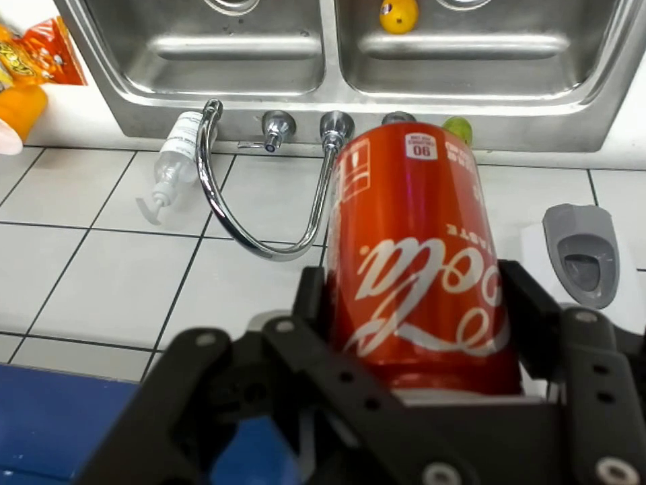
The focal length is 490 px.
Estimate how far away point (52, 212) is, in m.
0.87
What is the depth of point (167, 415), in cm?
9.2
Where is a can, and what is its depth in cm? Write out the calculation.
Position in the image: (416, 203)
Opposite edges: (330, 281), (494, 249)
Size in the image = √((494 - 330)² + (281 - 249)²) = 167 px
Real size ≈ 5.1 cm
Depth = focal length · real size / size in the image = 490 · 5.1 / 167 = 15.0 cm
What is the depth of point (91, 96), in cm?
86.9
